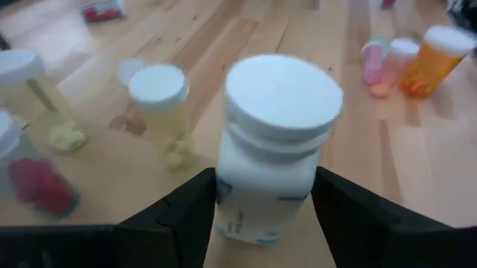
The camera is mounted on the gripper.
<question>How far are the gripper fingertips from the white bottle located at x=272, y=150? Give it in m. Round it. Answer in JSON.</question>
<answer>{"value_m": 0.04}</answer>
